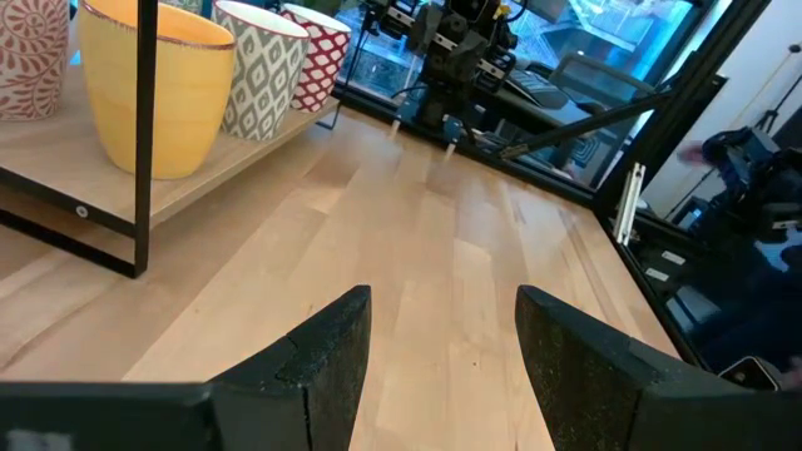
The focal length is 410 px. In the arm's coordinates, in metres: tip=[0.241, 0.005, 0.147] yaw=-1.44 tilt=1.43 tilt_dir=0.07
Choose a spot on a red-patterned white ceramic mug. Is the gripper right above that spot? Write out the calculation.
Red-patterned white ceramic mug: pixel (29, 105)
Going straight down, the gripper lands: below the image
Offset right in the image ≈ -0.260 m
Offset up in the image ≈ 0.203 m
Image right, in the arm's axes = (cos(yaw), sin(yaw)) = (cos(-1.44), sin(-1.44)) = (0.130, -0.991)
Image up, in the arm's axes = (-sin(yaw), cos(yaw)) = (0.991, 0.130)
Move = offset right × image right + offset up × image up = -0.260 × (0.130, -0.991) + 0.203 × (0.991, 0.130) = (0.167, 0.284) m
New position = tip + move = (0.241, 0.005) + (0.167, 0.284) = (0.408, 0.289) m
Length of the move = √(0.167² + 0.284²) = 0.329 m
Lined up (within 0.02 m)? 0.329 ≥ 0.02, so no
